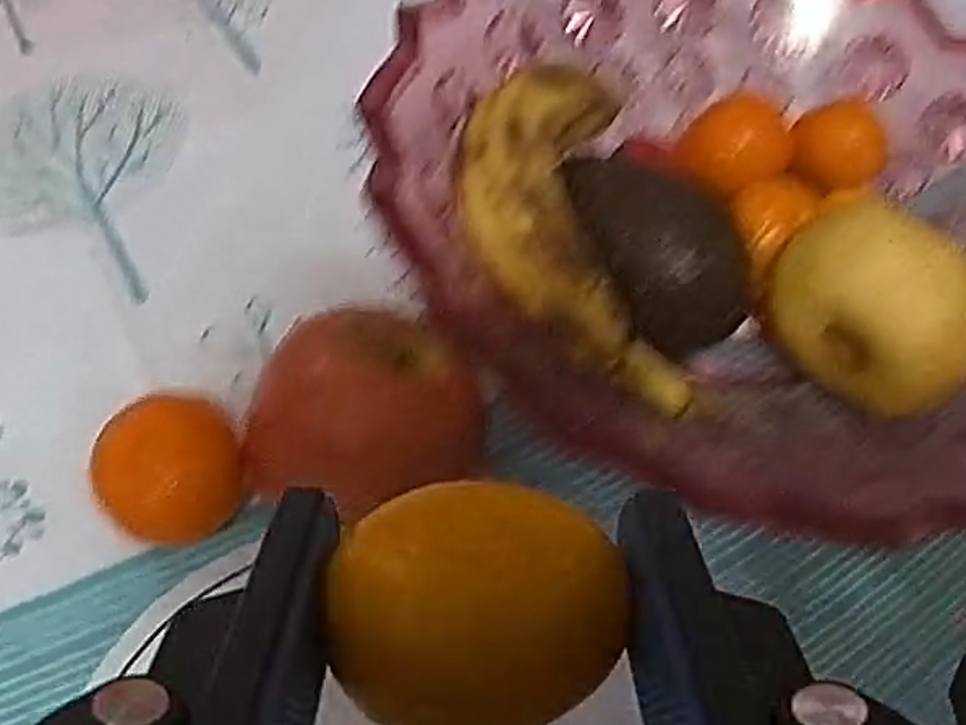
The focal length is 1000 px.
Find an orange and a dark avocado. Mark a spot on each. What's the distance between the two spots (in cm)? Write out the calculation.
Orange: pixel (166, 459), depth ≈ 26.0 cm
Dark avocado: pixel (671, 247), depth ≈ 30.4 cm
Offset in the image plane ≈ 15.7 cm
Depth offset = 30.4 - 26.0 = 4.4 cm
Total distance = sqrt(offset in the image plane^2 + depth offset^2) = sqrt(15.7^2 + 4.4^2) = 16.3 cm
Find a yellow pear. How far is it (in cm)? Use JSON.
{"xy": [877, 305], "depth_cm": 27.8}
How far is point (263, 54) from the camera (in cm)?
41.9
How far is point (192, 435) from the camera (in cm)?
26.5
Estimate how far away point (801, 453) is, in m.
0.290
